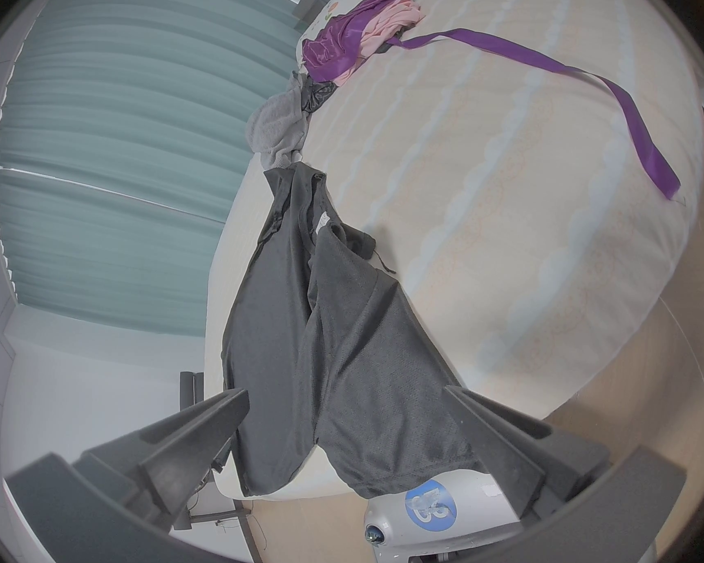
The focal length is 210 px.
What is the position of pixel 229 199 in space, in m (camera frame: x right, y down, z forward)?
(-0.953, -0.652, 1.449)

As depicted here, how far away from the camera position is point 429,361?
0.430 ft

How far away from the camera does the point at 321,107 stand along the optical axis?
399 mm

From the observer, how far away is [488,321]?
0.370ft

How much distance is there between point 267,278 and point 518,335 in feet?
1.24

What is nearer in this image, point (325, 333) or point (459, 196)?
point (459, 196)

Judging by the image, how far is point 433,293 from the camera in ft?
0.47

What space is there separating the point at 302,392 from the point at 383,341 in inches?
4.59

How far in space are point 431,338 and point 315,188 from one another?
0.27 meters

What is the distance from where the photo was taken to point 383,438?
137 millimetres

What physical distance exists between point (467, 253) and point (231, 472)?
0.76 m

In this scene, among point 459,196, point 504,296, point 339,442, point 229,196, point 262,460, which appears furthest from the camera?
point 229,196

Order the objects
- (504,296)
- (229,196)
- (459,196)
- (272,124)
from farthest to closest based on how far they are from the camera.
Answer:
1. (229,196)
2. (272,124)
3. (459,196)
4. (504,296)

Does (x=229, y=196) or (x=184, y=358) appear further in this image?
(x=184, y=358)

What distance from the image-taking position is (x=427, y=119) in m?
0.17

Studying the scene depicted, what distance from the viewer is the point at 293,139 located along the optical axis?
1.333 ft

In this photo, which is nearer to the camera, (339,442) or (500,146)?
(500,146)

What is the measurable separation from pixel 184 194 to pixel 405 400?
186.8cm

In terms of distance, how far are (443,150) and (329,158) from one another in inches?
7.82

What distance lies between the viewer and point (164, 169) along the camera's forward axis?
1.06 metres

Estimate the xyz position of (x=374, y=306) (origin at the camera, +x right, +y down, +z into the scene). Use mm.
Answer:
(18, 20, 163)

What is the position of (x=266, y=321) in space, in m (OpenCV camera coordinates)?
(-0.148, 0.070, 0.345)

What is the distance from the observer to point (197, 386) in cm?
180.4
